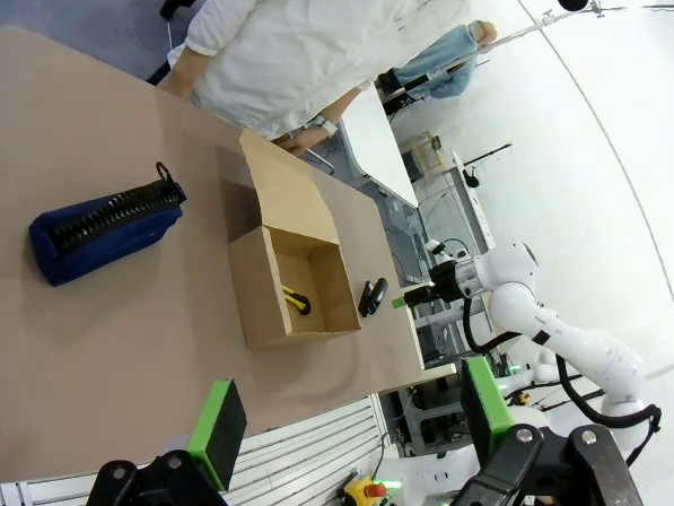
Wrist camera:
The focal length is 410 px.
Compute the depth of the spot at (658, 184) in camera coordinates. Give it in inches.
127.2
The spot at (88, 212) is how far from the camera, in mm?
373
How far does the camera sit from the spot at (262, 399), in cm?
62.2
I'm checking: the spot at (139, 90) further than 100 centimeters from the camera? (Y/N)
N.
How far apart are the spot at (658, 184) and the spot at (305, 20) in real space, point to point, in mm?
4235
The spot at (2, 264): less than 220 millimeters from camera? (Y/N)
N.
